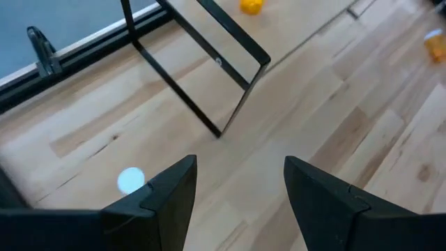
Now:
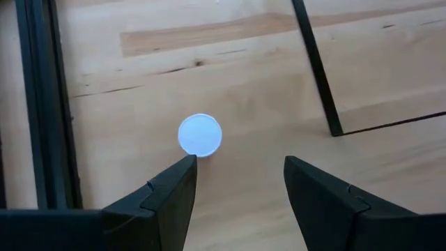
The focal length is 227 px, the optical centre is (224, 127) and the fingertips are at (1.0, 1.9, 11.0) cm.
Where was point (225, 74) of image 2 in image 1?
[135, 136]
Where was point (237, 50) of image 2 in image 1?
[135, 117]
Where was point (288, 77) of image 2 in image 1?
[175, 118]
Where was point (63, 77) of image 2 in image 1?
[21, 193]
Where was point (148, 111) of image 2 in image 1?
[94, 184]
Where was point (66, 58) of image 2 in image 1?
[16, 179]
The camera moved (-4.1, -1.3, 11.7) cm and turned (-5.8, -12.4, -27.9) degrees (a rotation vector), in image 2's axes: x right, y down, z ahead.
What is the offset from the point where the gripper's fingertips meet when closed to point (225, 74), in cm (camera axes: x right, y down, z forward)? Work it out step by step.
Match in image 1: (135, 136)
Lens distortion: small
With the camera's turn undone = (135, 136) rotated by (5.8, 12.4, 27.9) degrees = (197, 85)
Parallax in x = 197 − 225 = -28 px
Pixels from centre = 197 − 224 = -27 px
Depth = (focal length × move right − pixels from centre × move ahead) ÷ parallax = (227 × (-4.1) − (-27) × 11.7) ÷ (-28) = (-930.7 − (-315.9)) ÷ (-28) = -614.8 ÷ (-28) = 22.0 cm
Right of the camera = (x − centre x) × depth ÷ focal length = (225 − 224) × 22.0 ÷ 227 = 0.1 cm
Down from the camera = (y − centre y) × depth ÷ focal length = (74 − 127) × 22.0 ÷ 227 = -5.1 cm
From the fingertips = (right, down, depth) − fingertips = (0.1, -5.1, 22.0) − (1.0, 1.9, 11.0) = (-0.9, -7.0, 11.0) cm
Would the fingertips close on that exact spot? no
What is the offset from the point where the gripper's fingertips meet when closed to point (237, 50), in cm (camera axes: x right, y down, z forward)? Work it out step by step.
Match in image 1: (135, 117)
Lens distortion: small
With the camera's turn undone = (135, 117) rotated by (5.8, 12.4, 27.9) degrees = (205, 68)
Parallax in x = 205 − 237 = -32 px
Pixels from centre = 205 − 224 = -19 px
Depth = (focal length × move right − pixels from centre × move ahead) ÷ parallax = (227 × (-4.1) − (-19) × 11.7) ÷ (-32) = (-930.7 − (-222.3)) ÷ (-32) = -708.4 ÷ (-32) = 22.1 cm
Right of the camera = (x − centre x) × depth ÷ focal length = (237 − 224) × 22.1 ÷ 227 = 1.3 cm
Down from the camera = (y − centre y) × depth ÷ focal length = (50 − 127) × 22.1 ÷ 227 = -7.5 cm
From the fingertips = (right, down, depth) − fingertips = (1.3, -7.5, 22.1) − (1.0, 1.9, 11.0) = (0.3, -9.4, 11.1) cm
Would the fingertips close on that exact spot? no
